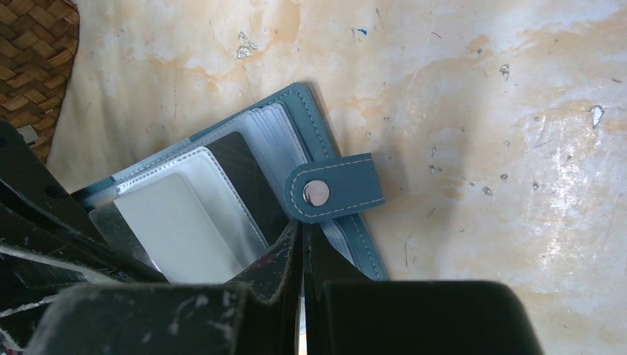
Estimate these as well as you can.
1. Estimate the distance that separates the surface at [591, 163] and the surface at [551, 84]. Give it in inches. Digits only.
1.1
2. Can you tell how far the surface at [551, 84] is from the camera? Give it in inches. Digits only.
4.0
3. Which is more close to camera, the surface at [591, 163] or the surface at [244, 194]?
surface at [591, 163]
